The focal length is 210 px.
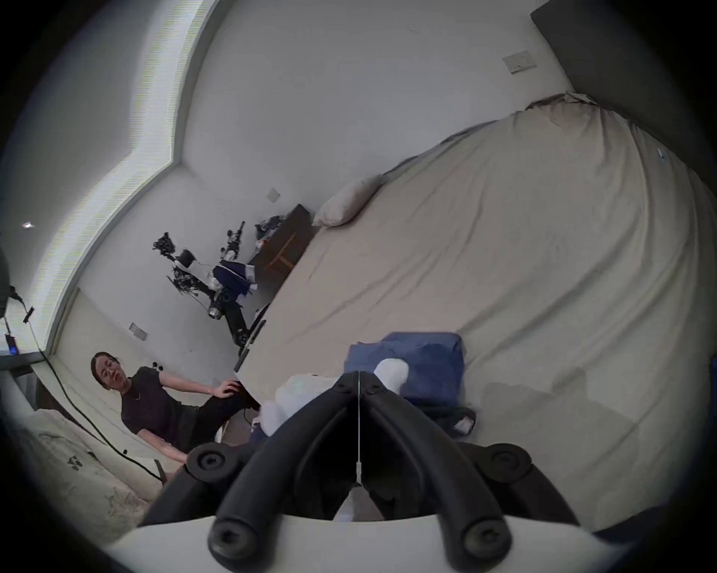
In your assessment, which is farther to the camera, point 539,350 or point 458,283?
point 458,283

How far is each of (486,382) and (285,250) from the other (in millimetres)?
1697

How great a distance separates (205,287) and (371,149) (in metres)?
1.62

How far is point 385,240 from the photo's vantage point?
28.19 inches

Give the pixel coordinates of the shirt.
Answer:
[422,363]

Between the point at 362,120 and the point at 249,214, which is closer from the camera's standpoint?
the point at 362,120

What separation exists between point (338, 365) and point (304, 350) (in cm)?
19.2

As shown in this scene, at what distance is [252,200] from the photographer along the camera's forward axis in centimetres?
201.6

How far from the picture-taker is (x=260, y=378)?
28.47 inches

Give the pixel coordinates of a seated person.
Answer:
(155,404)

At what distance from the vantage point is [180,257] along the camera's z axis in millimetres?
1201

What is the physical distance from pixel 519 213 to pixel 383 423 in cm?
49.8

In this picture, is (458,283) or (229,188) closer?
(458,283)

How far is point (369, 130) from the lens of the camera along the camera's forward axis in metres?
1.10

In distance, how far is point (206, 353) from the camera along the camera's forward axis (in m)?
1.87

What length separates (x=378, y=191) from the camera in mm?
1164

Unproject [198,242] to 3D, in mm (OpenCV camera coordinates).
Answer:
(-1799, -500, 1911)

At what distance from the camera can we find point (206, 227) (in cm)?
197.5

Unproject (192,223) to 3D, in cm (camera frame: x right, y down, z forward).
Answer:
(-189.2, -72.7, 187.6)
